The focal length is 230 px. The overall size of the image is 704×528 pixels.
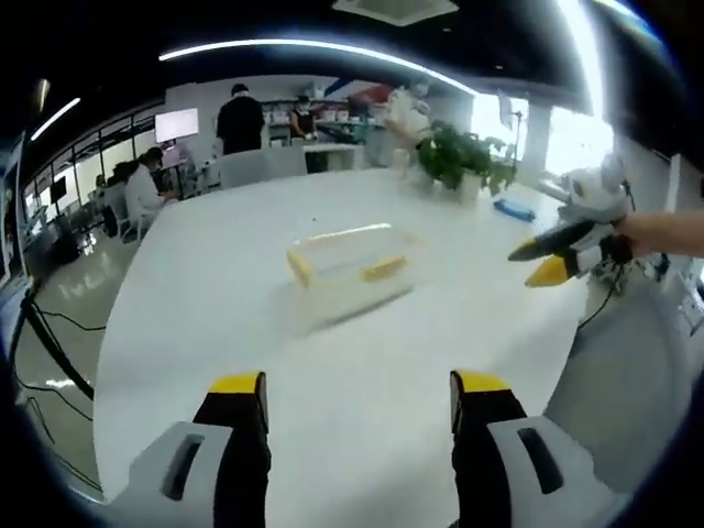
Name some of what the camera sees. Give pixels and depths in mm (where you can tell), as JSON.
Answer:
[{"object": "potted plant", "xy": [463, 161], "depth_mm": 670}, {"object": "white tabletop", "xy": [220, 286], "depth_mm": 332}, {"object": "container", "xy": [352, 264]}]

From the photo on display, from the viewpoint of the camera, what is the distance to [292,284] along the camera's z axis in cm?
34.8

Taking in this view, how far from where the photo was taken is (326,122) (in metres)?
4.33

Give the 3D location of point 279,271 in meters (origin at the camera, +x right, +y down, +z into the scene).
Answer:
(-0.131, 0.010, 0.374)

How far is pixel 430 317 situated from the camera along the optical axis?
296mm

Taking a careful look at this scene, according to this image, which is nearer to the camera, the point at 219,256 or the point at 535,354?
the point at 535,354

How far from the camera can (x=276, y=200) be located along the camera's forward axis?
27.77 inches

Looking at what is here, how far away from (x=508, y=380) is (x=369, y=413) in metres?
0.17

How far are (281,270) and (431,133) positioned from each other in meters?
0.71

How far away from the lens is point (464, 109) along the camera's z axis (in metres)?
4.10

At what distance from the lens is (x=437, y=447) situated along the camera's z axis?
152mm

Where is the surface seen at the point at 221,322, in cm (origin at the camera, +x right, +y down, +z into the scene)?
(-18.5, 7.8, 26.9)

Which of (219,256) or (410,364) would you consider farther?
(219,256)

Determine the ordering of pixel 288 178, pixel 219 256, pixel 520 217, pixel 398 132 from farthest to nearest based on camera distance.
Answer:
1. pixel 398 132
2. pixel 288 178
3. pixel 520 217
4. pixel 219 256

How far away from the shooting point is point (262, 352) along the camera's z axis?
0.24 m

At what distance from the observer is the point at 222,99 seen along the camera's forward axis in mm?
2934

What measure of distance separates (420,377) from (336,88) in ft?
18.42

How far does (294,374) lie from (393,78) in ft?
19.11
